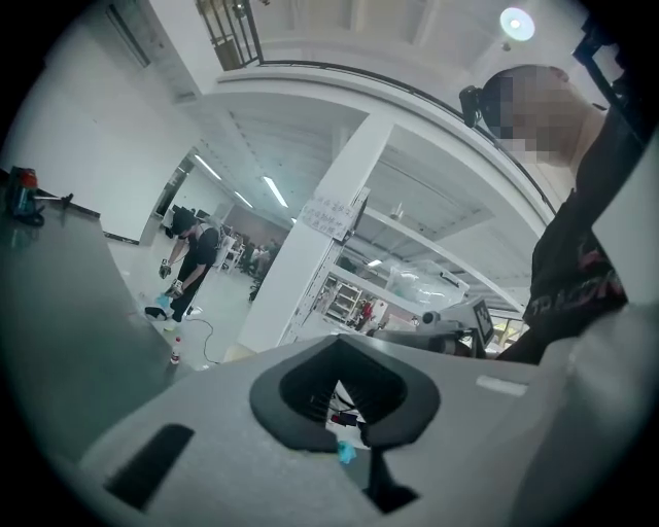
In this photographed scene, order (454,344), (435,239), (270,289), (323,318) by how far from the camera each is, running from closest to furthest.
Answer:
(454,344), (270,289), (323,318), (435,239)

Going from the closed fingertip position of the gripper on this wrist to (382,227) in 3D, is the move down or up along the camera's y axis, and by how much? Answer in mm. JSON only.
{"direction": "up", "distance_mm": 286}

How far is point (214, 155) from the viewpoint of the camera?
3.35 m

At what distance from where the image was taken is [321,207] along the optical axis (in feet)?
2.78

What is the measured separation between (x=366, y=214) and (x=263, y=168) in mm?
3423

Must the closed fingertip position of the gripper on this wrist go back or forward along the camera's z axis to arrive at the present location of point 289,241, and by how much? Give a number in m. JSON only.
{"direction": "forward", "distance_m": 0.707}

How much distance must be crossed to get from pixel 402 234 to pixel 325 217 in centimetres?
52.2

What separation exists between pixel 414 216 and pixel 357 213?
77.55 inches

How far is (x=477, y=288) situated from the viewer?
1120mm

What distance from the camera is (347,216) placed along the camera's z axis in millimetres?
848

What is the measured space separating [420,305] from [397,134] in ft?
4.47

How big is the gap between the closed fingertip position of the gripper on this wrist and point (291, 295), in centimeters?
72.9

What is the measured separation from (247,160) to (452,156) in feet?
11.76

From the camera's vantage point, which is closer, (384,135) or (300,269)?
(300,269)

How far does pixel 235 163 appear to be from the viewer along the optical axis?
334.8 cm

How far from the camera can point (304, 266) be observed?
0.81 m

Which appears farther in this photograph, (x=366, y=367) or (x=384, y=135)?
(x=384, y=135)

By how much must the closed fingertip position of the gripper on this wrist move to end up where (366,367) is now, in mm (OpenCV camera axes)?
(11, 7, -33)

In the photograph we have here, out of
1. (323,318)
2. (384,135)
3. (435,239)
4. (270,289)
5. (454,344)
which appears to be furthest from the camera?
(435,239)

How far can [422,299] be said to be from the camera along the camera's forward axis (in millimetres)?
936

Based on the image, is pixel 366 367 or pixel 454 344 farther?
pixel 454 344

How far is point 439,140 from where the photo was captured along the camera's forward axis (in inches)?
37.58

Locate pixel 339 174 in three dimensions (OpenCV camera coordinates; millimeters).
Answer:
(38, -530, 878)

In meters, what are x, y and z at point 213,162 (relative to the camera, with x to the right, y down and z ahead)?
(-3.691, -3.066, 3.620)

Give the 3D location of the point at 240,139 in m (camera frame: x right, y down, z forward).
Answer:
(-1.735, -2.284, 2.214)

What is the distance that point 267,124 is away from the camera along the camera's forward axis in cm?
175.2

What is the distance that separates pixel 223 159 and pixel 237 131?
6.302 ft
